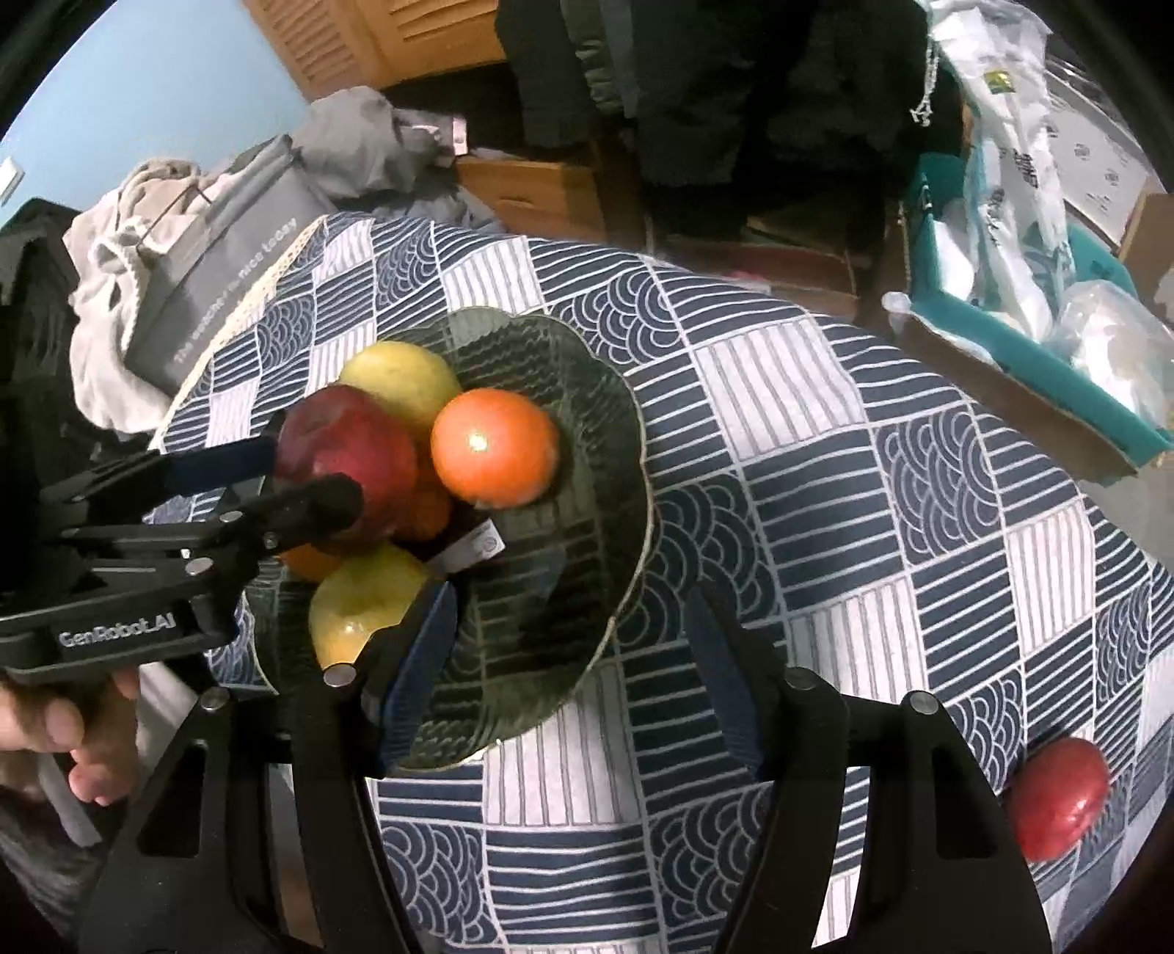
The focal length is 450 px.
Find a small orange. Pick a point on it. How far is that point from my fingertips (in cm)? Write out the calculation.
Where the fingertips would meet: at (571, 599), depth ≈ 12.9 cm
Small orange: at (495, 445), depth ≈ 19.7 cm
Ahead = object depth - fingertip depth = 19.7 - 12.9 = 6.8 cm
Right of the fingertips ≈ -3.3 cm
Down from the fingertips ≈ -4.9 cm
Distance = √(ahead² + right² + down²) = √(6.8² + (-3.3)² + (-4.9)²) = 9.0 cm
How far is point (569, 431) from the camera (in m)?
0.252
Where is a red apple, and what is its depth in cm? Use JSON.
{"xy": [336, 432], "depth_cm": 16.6}
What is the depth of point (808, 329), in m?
0.214
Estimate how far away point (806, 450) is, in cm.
19.4
